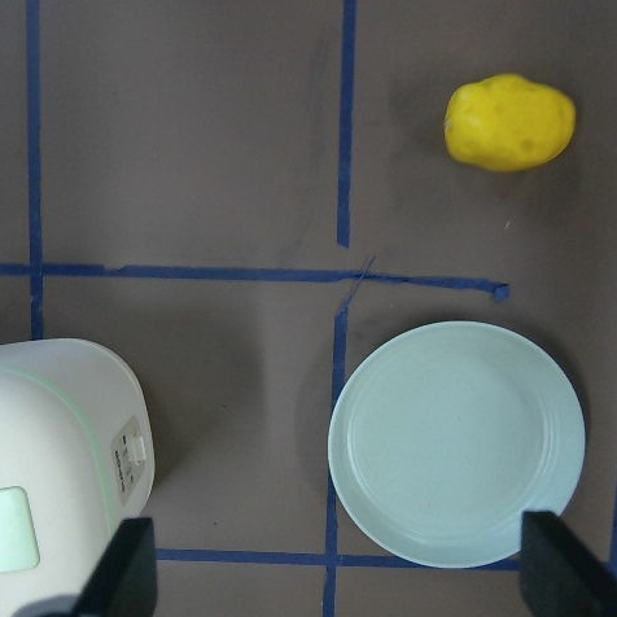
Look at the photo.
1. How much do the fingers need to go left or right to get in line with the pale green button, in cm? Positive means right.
-16.1
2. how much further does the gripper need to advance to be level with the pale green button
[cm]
14.6
